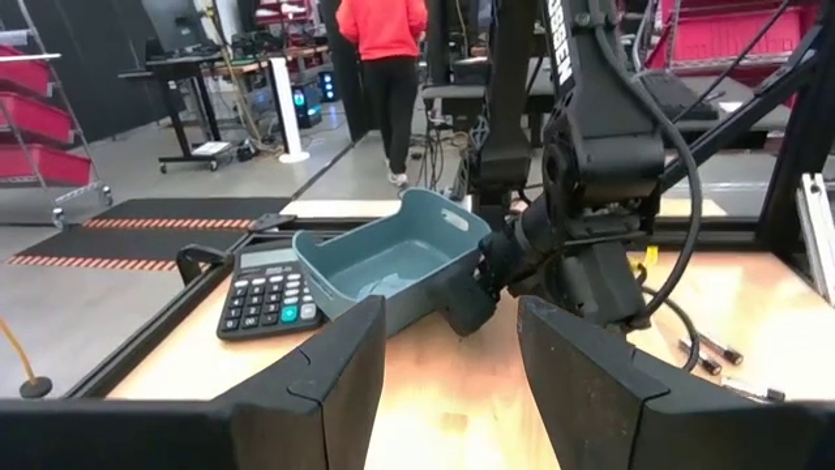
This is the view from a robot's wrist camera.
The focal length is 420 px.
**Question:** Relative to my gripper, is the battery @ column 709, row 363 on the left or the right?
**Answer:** right

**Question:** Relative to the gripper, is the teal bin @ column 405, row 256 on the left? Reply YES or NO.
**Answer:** YES

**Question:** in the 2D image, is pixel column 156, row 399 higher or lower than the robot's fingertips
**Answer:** lower

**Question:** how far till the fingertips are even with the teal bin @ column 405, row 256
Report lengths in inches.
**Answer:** 16.5 in

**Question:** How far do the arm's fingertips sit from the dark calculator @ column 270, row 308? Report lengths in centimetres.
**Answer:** 41.9 cm

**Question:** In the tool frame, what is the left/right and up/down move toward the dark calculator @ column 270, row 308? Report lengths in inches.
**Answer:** left 7.2 in, down 7.2 in

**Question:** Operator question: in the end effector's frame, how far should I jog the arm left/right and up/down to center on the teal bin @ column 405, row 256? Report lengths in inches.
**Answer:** left 1.3 in, down 6.2 in

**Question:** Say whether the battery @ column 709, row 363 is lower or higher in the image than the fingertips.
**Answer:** lower

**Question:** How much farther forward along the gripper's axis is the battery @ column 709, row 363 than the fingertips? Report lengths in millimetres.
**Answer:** 219 mm

